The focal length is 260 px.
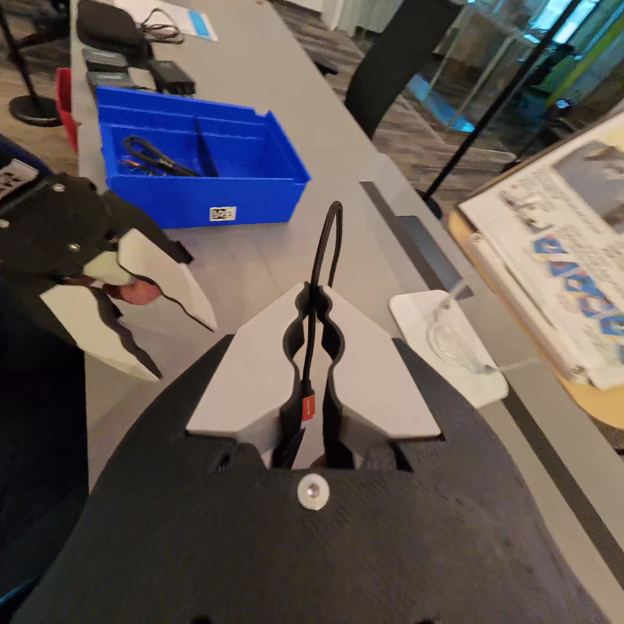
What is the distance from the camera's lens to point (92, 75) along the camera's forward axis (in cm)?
49.3

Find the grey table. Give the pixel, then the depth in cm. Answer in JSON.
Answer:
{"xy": [270, 67], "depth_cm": 89.7}

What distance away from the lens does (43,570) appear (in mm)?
290

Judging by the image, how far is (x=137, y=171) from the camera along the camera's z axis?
0.467 m

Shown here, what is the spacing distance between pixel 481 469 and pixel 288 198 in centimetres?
47.4

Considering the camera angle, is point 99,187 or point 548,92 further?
point 548,92

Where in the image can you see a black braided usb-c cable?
[315,270]

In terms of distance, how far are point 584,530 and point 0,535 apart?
71.7cm

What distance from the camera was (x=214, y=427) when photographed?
6.4 centimetres

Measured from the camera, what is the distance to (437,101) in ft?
11.343

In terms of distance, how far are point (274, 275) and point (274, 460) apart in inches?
10.88

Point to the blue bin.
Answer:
(202, 169)

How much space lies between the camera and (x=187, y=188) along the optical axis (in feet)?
1.218

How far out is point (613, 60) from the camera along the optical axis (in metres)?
3.336

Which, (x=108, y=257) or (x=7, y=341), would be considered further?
(x=7, y=341)

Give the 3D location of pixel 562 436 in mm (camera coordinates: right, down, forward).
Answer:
(435, 217, 455)

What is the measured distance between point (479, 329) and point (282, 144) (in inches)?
20.98

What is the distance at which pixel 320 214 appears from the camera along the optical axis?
0.568m

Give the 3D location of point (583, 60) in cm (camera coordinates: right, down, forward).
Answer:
(380.7, -352.0, 367.1)

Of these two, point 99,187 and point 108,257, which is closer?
point 108,257
